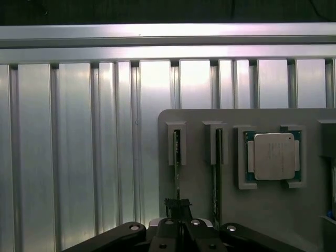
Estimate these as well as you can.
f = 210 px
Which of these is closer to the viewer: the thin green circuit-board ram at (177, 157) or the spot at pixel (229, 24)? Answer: That would be the thin green circuit-board ram at (177, 157).
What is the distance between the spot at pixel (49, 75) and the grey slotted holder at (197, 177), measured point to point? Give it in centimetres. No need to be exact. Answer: Looks like 18 cm.
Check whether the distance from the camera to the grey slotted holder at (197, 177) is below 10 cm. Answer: nope
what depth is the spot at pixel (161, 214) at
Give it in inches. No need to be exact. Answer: Somewhere near 8 in.
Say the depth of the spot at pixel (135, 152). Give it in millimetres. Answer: Roughly 206 mm.
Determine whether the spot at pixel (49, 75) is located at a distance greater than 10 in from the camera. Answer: nope
